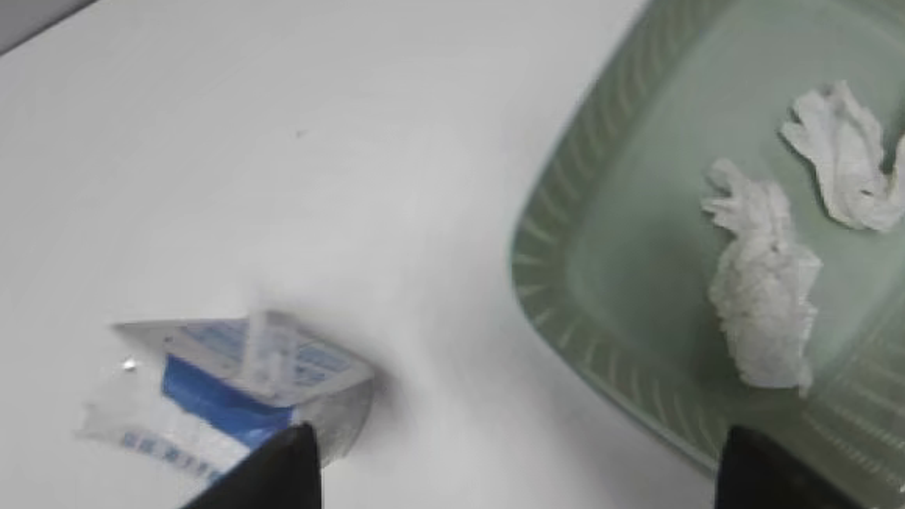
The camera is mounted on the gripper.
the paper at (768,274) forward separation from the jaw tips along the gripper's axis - 19 cm.
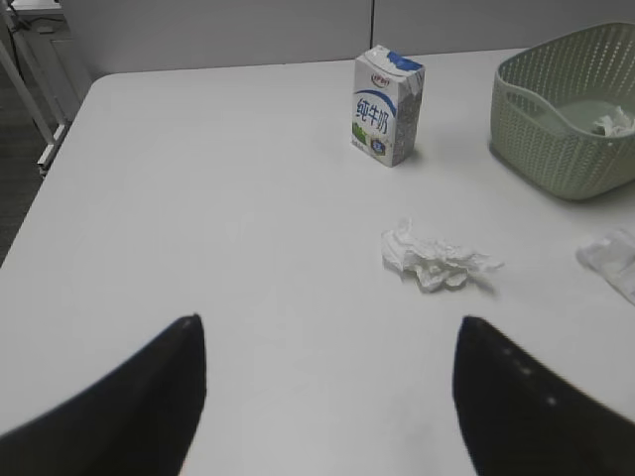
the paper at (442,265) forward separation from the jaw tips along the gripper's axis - 25 cm.
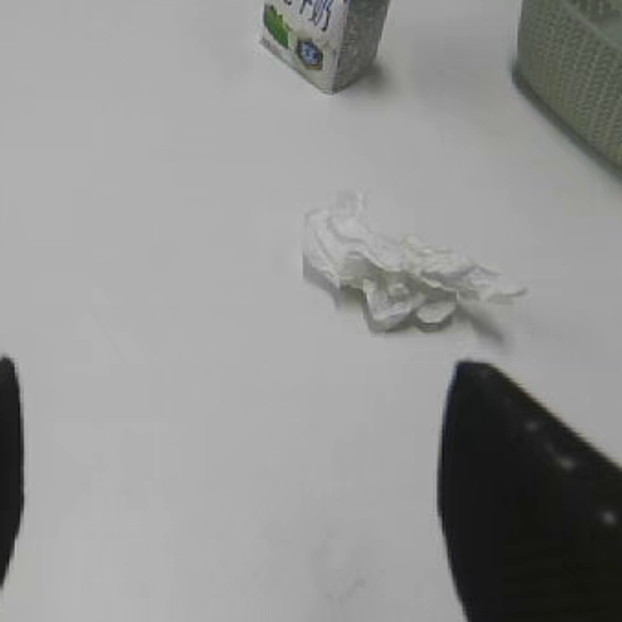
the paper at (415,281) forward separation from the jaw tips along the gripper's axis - 25 cm.
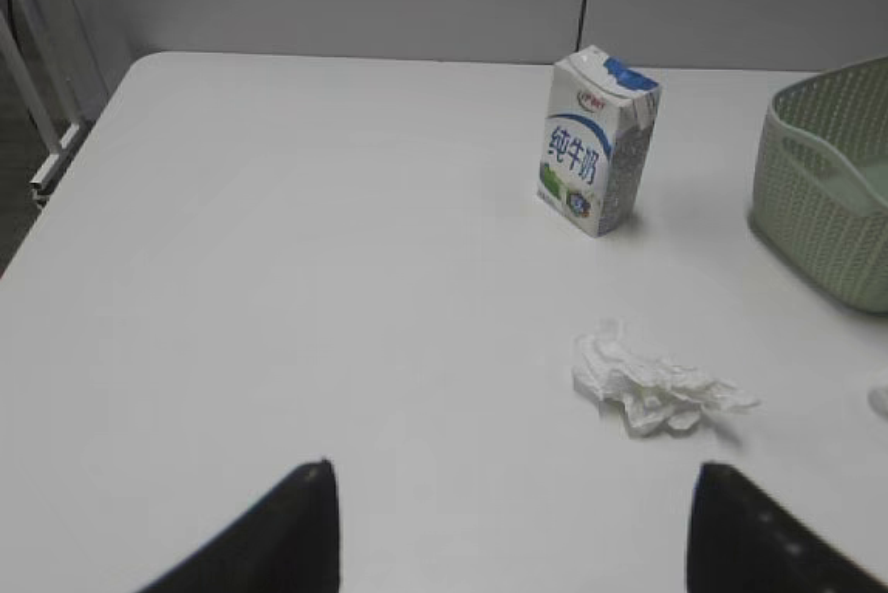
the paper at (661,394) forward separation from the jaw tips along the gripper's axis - 25 cm.
